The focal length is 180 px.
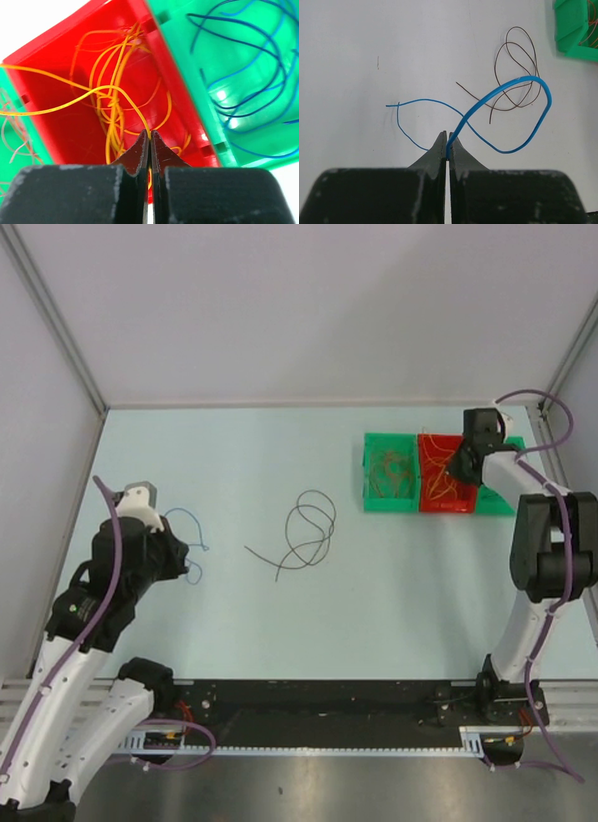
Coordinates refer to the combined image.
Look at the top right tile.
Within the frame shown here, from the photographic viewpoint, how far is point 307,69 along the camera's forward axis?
30.6cm

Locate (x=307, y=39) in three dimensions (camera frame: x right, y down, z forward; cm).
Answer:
(-24.6, -12.9, 31.2)

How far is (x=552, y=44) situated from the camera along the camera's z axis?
0.456 metres

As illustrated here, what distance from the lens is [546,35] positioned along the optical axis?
1.489 feet

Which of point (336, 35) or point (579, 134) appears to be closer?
point (336, 35)

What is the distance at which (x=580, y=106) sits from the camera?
45.5cm

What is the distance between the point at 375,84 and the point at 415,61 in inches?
3.48

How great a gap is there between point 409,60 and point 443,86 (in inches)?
3.27

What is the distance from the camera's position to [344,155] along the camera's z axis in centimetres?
30.4

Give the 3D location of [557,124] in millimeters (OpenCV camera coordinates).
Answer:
(253, 26, 428)

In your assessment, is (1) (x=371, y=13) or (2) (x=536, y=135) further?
(2) (x=536, y=135)

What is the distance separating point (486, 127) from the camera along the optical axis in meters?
0.378

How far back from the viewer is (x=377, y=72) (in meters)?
0.335

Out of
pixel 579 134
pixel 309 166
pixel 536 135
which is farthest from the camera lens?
pixel 579 134

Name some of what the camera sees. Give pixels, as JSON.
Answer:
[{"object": "thin blue cable", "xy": [518, 82]}]

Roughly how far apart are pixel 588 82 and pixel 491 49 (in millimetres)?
286

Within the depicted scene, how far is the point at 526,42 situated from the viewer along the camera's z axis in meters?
0.434

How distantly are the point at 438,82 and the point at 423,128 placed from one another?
9.6cm
